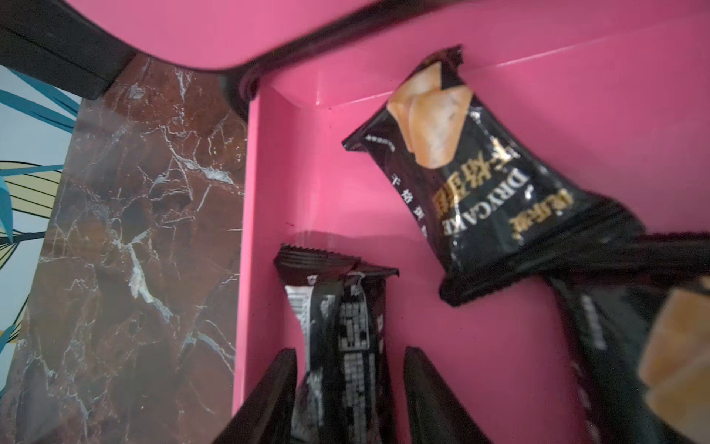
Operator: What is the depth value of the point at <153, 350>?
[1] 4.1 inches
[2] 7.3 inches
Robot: 2
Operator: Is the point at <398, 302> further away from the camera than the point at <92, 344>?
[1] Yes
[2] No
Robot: 2
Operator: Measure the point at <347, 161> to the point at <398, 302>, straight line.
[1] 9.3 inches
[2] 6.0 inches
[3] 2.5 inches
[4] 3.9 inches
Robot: 3
